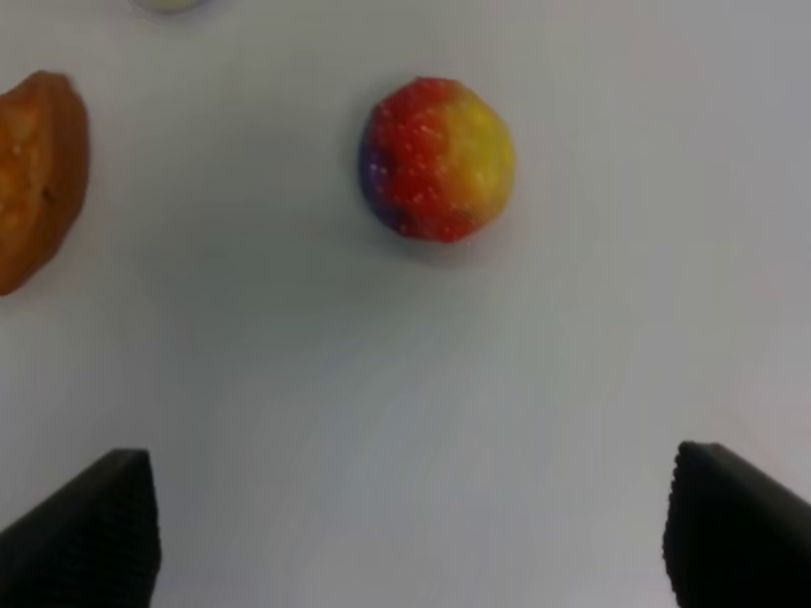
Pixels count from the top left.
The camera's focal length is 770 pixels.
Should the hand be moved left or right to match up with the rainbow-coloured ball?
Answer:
Right, I think.
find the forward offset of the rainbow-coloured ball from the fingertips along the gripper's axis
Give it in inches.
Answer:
Still 8.1 in.
